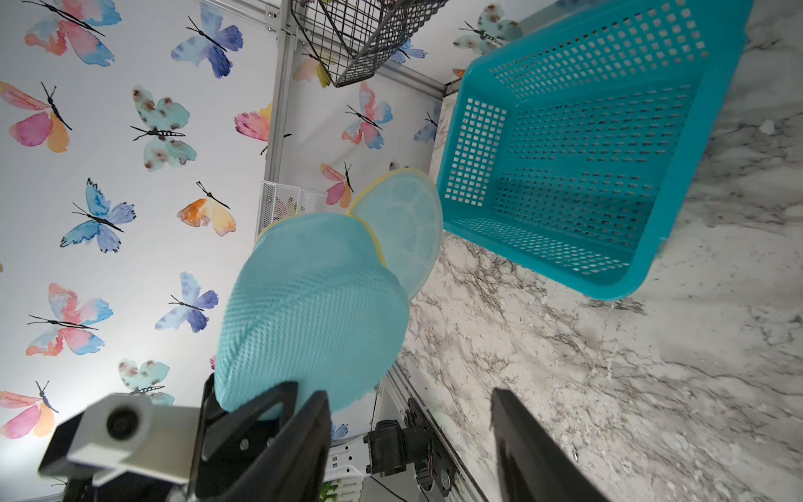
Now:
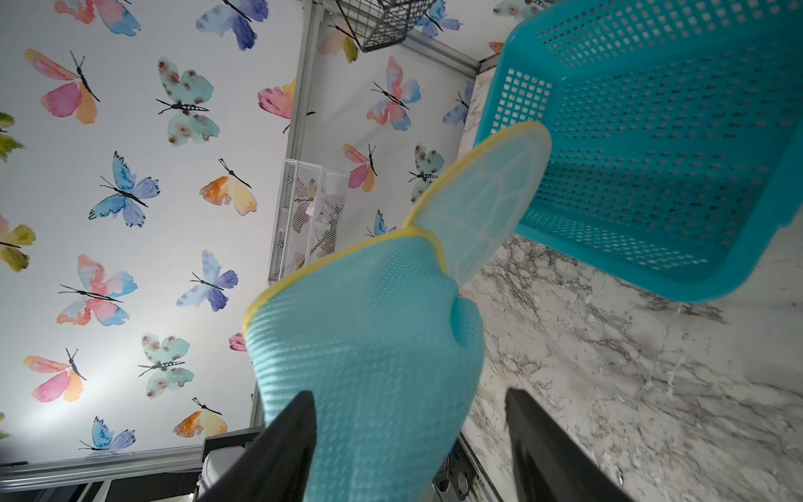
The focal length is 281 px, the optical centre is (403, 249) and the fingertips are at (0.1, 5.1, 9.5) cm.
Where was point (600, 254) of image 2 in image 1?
[543, 262]
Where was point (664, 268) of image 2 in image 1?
[592, 272]
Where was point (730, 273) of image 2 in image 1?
[634, 276]
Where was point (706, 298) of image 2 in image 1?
[620, 296]
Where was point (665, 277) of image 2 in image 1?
[590, 280]
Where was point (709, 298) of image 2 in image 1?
[621, 296]
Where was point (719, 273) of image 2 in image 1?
[627, 275]
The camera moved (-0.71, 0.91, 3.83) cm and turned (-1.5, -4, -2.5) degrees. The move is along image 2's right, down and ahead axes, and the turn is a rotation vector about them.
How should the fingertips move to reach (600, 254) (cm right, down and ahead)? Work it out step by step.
In image 1: (543, 262)
Lens distortion: small
With the camera's turn undone = (543, 262) rotated by (1.5, 4, 2.5) degrees = (568, 262)
Shift in x = 568 - 600 = -32 px
Pixels from centre = 568 - 403 = 165 px
Depth = (focal length * move right - pixels from centre * move ahead) / shift = (281 * (-0.71) - 165 * 3.83) / (-32) = (-199.51 - 631.95) / (-32) = -831.46 / (-32) = 26.0 cm
Right of the camera = (x - centre x) * depth / focal length = (600 - 403) * 26.0 / 281 = 18.2 cm
Down from the camera = (y - centre y) * depth / focal length = (254 - 249) * 26.0 / 281 = 0.5 cm
Offset = (right, down, depth) - fingertips = (18.2, 0.5, 26.0) - (0.1, 5.1, 9.5) = (18.1, -4.6, 16.5) cm
Between the fingers? no
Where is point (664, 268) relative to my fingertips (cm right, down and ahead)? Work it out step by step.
In image 1: (592, 272)
Lens distortion: small
With the camera's turn undone = (592, 272) rotated by (1.5, 4, 2.5) degrees = (620, 275)
Shift in x = 620 - 664 = -44 px
Pixels from centre = 620 - 403 = 217 px
Depth = (focal length * move right - pixels from centre * move ahead) / shift = (281 * (-0.71) - 217 * 3.83) / (-44) = (-199.51 - 831.11) / (-44) = -1030.62 / (-44) = 23.4 cm
Right of the camera = (x - centre x) * depth / focal length = (664 - 403) * 23.4 / 281 = 21.7 cm
Down from the camera = (y - centre y) * depth / focal length = (268 - 249) * 23.4 / 281 = 1.6 cm
Offset = (right, down, depth) - fingertips = (21.7, 1.6, 23.4) - (0.1, 5.1, 9.5) = (21.6, -3.5, 13.9) cm
Between the fingers? no
